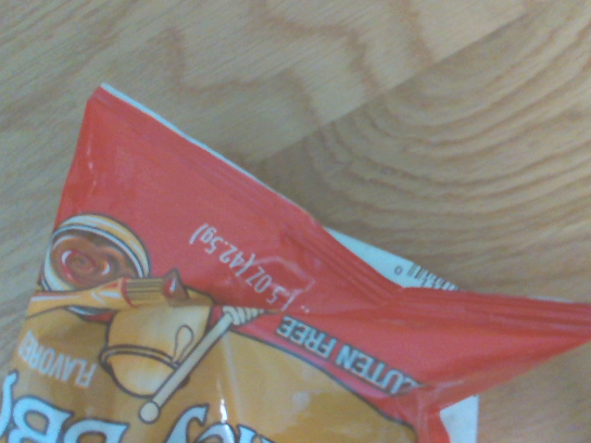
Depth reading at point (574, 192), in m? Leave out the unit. 0.178
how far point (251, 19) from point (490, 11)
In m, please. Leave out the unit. 0.070
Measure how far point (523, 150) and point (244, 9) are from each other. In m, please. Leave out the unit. 0.092
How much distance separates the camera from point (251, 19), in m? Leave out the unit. 0.200
